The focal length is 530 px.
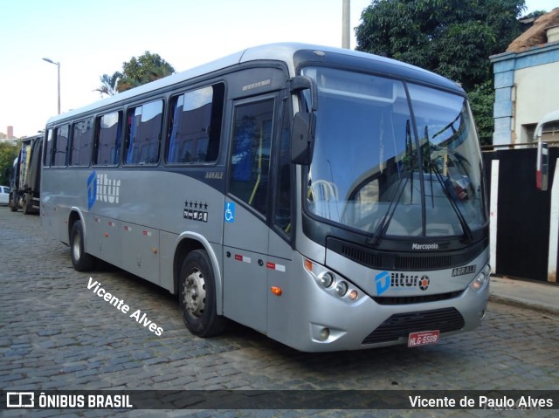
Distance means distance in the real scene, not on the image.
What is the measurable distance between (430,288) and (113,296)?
5.47m

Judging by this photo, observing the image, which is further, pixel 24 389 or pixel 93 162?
pixel 93 162

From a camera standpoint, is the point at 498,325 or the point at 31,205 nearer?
the point at 498,325

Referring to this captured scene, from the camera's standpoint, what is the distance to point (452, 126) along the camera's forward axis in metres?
5.48

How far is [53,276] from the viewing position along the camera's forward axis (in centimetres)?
1009

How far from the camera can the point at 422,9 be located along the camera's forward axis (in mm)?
18688

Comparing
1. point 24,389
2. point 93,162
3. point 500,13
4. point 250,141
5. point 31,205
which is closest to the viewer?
point 24,389

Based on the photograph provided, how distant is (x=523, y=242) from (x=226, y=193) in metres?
6.62

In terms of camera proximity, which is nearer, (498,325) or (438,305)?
(438,305)

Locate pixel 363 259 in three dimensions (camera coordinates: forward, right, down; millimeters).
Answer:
(4547, 721, 433)

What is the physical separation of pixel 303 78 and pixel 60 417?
3368mm

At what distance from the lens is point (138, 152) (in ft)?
26.8

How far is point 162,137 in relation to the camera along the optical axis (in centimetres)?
738

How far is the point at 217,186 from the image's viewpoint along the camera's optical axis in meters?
5.90

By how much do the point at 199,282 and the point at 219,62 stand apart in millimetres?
2576

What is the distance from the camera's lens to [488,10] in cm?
1888

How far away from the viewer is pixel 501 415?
14.3ft

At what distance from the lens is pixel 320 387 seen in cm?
482

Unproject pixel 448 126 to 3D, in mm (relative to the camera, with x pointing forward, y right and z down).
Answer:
(5434, 1727, -839)

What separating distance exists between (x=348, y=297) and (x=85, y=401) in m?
2.37

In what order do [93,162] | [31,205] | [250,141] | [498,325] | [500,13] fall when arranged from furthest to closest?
[31,205] > [500,13] > [93,162] > [498,325] > [250,141]

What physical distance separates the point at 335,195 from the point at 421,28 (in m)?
16.7

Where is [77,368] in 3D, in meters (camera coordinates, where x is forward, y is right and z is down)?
(5.18, -1.97, 1.56)
